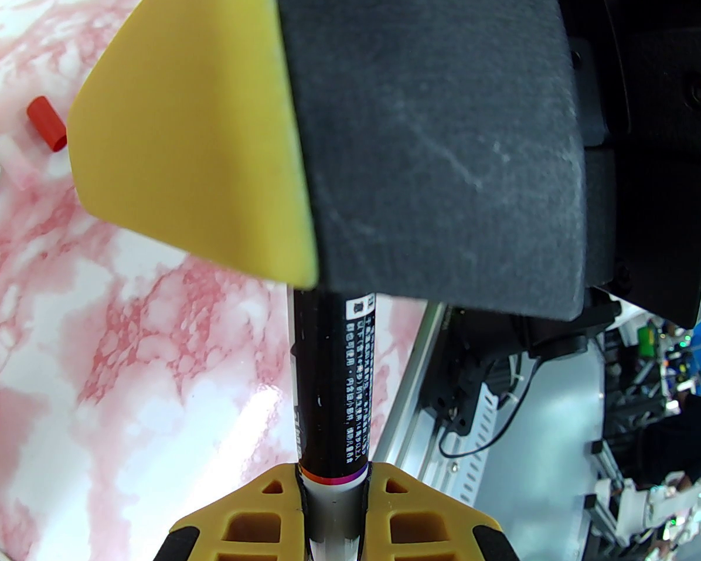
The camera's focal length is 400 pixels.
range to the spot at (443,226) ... 3.4cm.
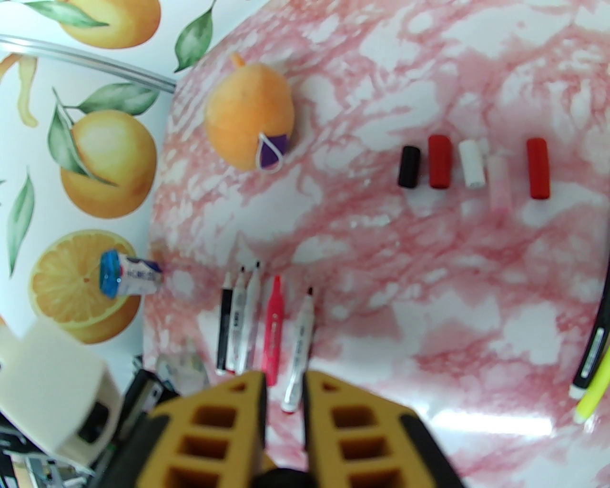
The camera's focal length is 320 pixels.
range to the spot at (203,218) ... 46.9cm.
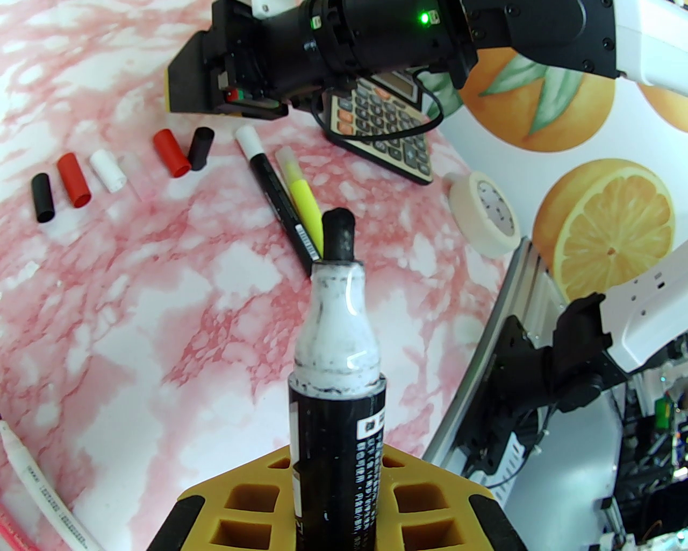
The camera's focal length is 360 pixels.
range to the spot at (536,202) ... 52.1cm.
